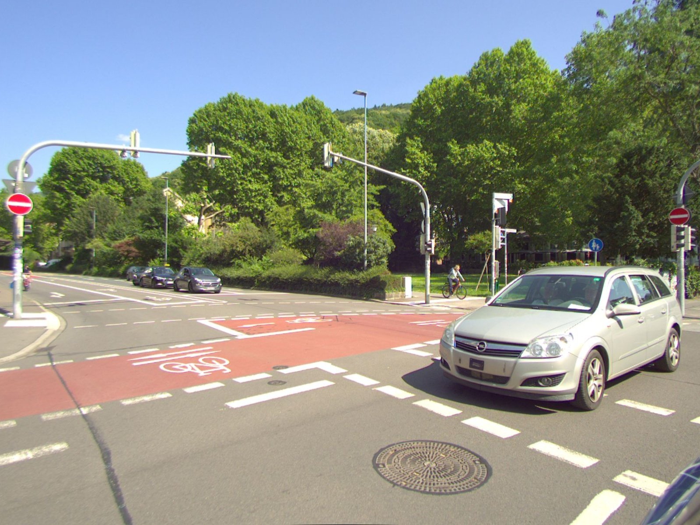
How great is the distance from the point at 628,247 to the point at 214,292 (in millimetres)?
21411

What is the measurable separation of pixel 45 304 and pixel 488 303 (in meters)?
19.3

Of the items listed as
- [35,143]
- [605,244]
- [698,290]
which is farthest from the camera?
[698,290]

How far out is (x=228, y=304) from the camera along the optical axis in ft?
54.5

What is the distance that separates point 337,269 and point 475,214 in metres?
58.9

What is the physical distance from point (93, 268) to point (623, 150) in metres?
68.6

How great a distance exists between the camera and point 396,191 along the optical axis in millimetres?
73072

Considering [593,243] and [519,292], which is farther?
[593,243]

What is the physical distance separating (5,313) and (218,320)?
24.0 feet

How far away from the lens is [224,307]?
15.8 meters

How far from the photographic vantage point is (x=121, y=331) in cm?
1019

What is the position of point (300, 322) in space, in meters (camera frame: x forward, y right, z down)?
(11.43, -1.32, 1.51)

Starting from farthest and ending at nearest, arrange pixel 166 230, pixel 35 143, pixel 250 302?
pixel 166 230, pixel 250 302, pixel 35 143

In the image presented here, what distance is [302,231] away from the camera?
39.0 m

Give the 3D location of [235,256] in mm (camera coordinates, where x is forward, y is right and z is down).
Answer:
(34906, -9289, -449)

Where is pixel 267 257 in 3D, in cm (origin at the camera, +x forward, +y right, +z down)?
(3167, -609, -31)

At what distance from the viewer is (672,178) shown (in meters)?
19.6

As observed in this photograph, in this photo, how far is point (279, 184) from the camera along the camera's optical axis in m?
73.3

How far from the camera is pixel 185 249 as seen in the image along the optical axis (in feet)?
139

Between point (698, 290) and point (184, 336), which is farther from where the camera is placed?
point (698, 290)

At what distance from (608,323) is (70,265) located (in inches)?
3590

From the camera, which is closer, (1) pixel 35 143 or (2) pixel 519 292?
(2) pixel 519 292

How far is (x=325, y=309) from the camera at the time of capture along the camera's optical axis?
15169 millimetres
